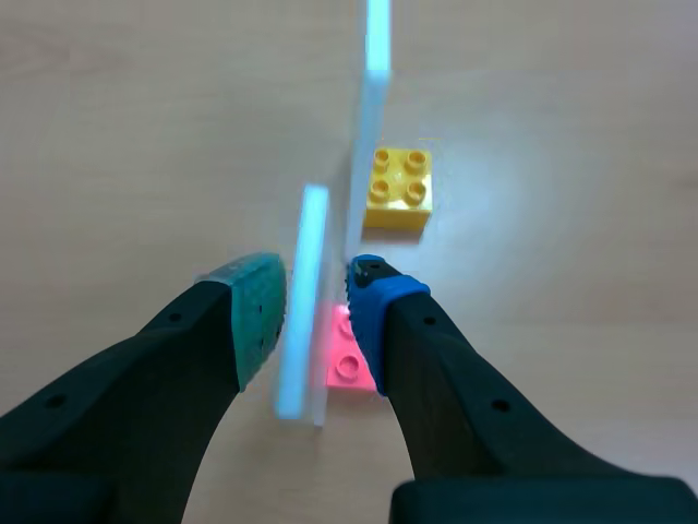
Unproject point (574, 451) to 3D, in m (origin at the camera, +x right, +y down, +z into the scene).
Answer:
(0.028, 0.024, 0.054)

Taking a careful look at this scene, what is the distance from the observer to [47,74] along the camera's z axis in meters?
0.245

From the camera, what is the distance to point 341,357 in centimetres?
17.0

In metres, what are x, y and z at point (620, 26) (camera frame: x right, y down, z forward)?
(0.171, -0.150, 0.271)

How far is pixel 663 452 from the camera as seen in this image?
180 mm

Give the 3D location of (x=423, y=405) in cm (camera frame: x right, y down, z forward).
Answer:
(1.3, 2.7, 7.9)

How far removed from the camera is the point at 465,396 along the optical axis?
0.064 meters

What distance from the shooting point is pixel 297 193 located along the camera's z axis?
22.2 cm

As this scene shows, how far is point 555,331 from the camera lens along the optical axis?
0.199m

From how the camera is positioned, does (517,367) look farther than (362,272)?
Yes

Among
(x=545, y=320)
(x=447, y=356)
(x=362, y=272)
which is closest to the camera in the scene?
(x=447, y=356)

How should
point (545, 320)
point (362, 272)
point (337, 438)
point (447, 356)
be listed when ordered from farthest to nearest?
point (545, 320) → point (337, 438) → point (362, 272) → point (447, 356)

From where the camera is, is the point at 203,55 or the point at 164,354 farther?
the point at 203,55

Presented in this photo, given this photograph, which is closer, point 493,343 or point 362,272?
point 362,272

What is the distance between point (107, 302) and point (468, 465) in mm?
191

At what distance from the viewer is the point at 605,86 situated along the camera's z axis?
0.252m

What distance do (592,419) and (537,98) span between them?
0.579 feet

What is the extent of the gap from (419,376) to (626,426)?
157mm

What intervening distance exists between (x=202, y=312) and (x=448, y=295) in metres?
0.137

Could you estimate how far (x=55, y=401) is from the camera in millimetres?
61

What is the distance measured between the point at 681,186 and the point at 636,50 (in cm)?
9.7

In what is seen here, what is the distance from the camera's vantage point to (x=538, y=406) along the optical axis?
186 mm

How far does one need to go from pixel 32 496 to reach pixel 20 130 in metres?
0.256
